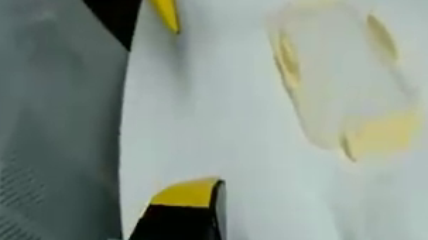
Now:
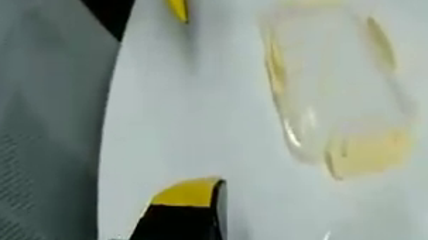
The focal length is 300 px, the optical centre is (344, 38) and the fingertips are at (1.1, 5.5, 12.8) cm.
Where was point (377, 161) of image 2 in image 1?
[387, 145]
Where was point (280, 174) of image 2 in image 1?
[297, 160]
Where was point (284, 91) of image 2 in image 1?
[298, 85]
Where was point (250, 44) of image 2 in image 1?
[258, 44]
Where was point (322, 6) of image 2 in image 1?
[326, 5]
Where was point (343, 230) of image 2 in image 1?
[361, 208]
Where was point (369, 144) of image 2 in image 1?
[379, 130]
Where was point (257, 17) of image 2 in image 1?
[263, 18]
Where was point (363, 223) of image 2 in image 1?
[379, 200]
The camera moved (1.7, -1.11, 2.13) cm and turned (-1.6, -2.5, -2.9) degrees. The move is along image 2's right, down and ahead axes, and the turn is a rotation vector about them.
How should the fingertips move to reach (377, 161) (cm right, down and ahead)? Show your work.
Same point in image 1: (387, 145)
Lens distortion: too large to triangulate
Estimated depth: about 21.0 cm
Right of the camera: about 2.5 cm
Down from the camera: about 9.2 cm
Offset = (right, down, depth) - fingertips = (2.5, 9.2, 21.0) - (1.1, 5.5, 12.8) = (1.4, 3.7, 8.2) cm
Between the fingers? no
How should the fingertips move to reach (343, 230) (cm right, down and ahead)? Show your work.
Same point in image 1: (361, 208)
Lens distortion: too large to triangulate
Estimated depth: about 16.9 cm
Right of the camera: about 0.0 cm
Down from the camera: about 12.7 cm
Offset = (right, down, depth) - fingertips = (0.0, 12.7, 16.9) - (1.1, 5.5, 12.8) = (-1.1, 7.2, 4.1) cm
Between the fingers? no
